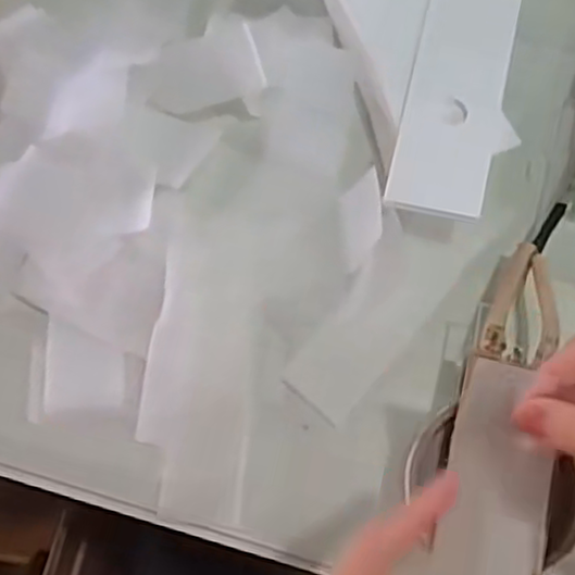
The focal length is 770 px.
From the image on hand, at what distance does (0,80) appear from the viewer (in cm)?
47.4

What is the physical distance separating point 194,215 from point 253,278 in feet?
0.162

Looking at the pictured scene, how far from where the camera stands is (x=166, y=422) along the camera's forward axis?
418 mm

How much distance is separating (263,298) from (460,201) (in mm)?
121

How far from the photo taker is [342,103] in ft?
1.548

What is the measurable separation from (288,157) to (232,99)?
0.049 m

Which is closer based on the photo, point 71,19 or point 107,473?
point 107,473

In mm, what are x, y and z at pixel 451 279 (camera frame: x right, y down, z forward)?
(94, -5, 434)

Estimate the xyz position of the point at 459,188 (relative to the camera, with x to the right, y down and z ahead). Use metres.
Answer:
(0.093, -0.054, 0.409)

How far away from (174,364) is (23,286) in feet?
0.325

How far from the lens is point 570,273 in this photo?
426mm

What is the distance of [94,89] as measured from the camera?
462mm

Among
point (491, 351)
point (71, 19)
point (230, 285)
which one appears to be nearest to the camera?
point (491, 351)

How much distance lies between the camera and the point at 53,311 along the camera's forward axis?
0.439m

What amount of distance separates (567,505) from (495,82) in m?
0.230

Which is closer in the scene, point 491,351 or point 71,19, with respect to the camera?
point 491,351

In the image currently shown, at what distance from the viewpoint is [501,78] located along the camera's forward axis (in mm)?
426

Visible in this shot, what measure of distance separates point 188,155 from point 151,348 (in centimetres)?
11.3

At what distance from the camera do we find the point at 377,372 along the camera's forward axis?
419mm

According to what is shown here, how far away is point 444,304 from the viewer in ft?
1.412

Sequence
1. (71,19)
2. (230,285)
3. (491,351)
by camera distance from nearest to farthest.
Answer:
1. (491,351)
2. (230,285)
3. (71,19)

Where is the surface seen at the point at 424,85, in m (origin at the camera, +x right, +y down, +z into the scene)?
(0.078, -0.115, 0.430)

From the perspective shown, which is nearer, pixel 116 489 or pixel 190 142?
pixel 116 489
